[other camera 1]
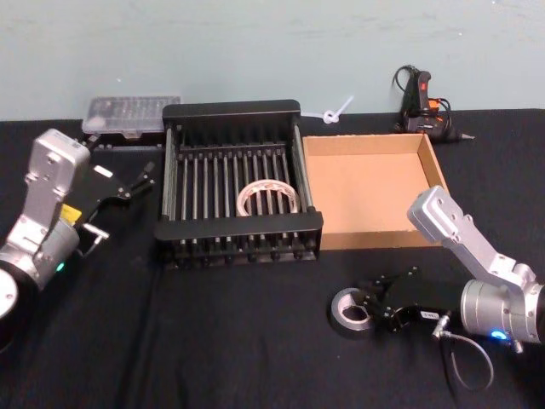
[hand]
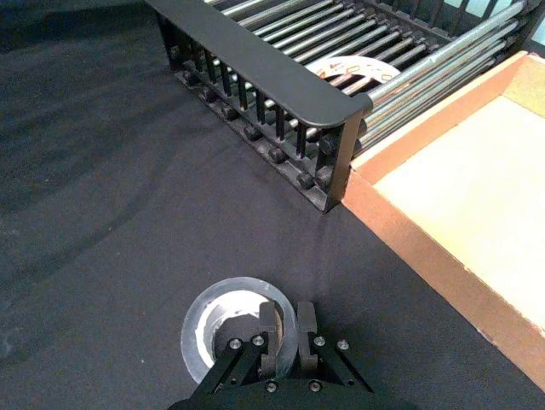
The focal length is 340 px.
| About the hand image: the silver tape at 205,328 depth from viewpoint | 17.8 cm |
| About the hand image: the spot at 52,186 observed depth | 25.5 cm |
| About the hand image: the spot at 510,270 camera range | 20.5 cm |
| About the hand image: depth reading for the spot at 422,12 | 34.1 cm |
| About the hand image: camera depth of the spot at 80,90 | 32.1 cm |
